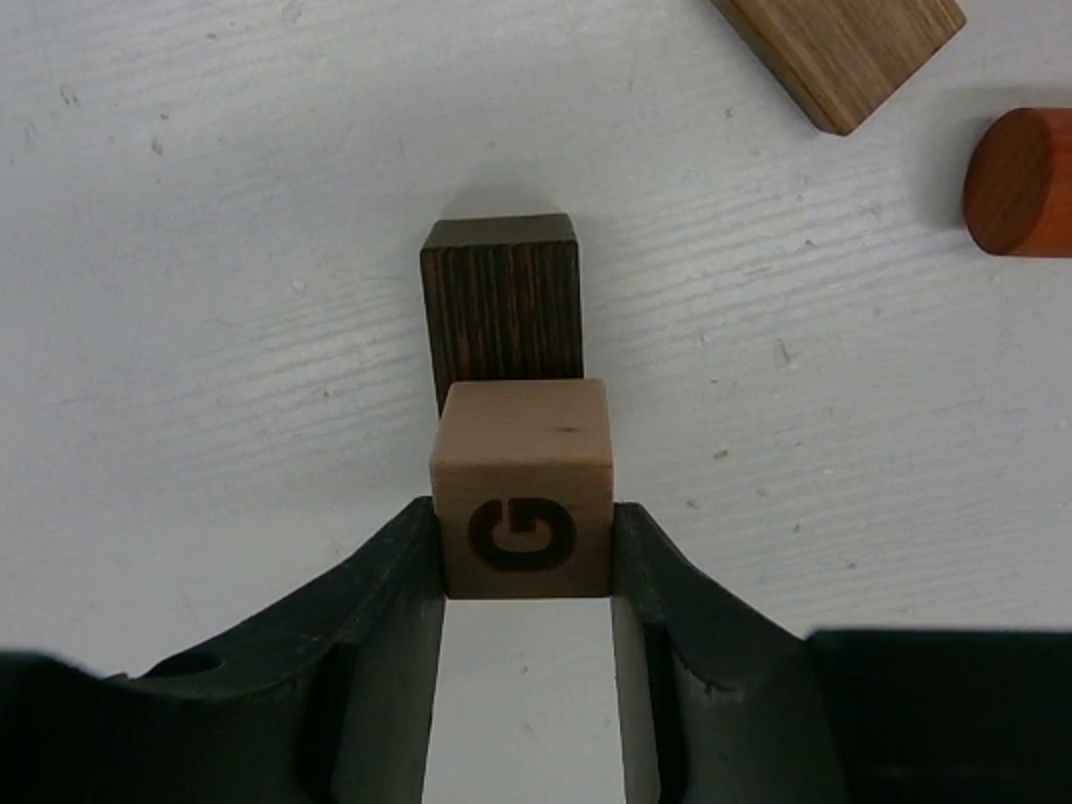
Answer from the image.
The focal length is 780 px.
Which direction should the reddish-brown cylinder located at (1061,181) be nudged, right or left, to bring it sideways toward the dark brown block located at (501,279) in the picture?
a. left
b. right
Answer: a. left
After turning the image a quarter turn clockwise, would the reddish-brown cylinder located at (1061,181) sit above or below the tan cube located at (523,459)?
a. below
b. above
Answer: a. below
